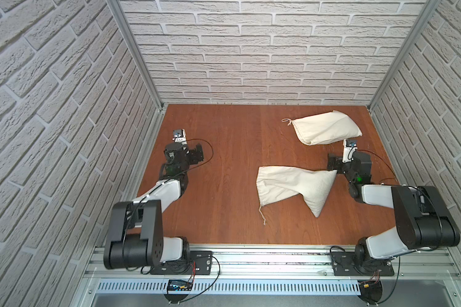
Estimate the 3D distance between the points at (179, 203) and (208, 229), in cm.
15.7
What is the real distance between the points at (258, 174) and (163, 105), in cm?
68.9
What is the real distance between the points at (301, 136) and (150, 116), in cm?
79.3
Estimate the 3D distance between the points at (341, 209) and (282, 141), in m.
0.384
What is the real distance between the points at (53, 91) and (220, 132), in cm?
64.6
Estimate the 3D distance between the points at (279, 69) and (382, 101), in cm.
58.1
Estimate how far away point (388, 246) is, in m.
0.567
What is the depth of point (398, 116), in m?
1.050
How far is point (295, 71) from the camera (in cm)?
110.0
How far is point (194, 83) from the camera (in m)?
1.157
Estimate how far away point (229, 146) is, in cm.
106.4
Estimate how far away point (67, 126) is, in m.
0.648
